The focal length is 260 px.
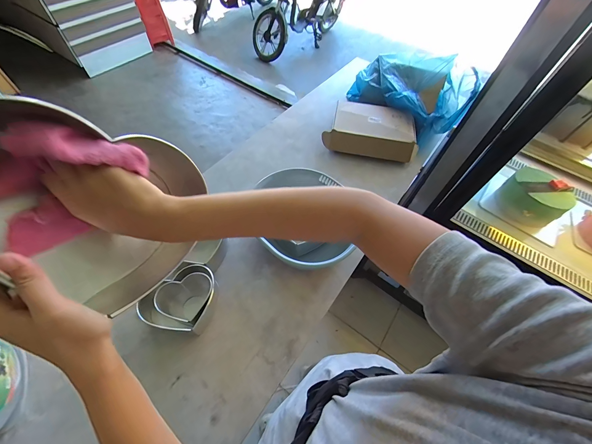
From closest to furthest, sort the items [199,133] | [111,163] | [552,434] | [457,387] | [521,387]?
[552,434] < [521,387] < [457,387] < [111,163] < [199,133]

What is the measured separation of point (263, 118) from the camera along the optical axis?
208.5cm

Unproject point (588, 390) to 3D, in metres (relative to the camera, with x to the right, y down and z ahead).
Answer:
(0.161, 0.093, 0.145)

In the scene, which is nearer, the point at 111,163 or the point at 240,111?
the point at 111,163

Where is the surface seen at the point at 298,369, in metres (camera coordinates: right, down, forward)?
(0.011, 0.641, 1.139)

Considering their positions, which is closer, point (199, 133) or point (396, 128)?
point (396, 128)

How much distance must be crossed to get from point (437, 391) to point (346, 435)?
0.102 metres

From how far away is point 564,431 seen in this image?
0.145 meters

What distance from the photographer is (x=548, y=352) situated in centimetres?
16.5

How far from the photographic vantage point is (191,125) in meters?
2.004

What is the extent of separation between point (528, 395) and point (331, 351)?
1226 millimetres

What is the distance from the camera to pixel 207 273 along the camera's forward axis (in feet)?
2.094

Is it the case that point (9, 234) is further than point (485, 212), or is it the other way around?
point (485, 212)

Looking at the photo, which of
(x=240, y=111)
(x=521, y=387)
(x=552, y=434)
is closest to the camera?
(x=552, y=434)

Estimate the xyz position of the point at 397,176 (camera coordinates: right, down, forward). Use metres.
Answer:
(0.373, -0.168, 0.965)

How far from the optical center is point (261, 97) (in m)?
2.274

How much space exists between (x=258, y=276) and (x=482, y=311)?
0.586m

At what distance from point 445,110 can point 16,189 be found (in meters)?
1.215

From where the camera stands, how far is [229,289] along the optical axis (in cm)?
67.8

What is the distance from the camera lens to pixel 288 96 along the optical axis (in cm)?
232.7

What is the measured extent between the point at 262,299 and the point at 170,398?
27.7 cm

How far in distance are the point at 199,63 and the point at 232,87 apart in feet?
1.438

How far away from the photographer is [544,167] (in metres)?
1.150
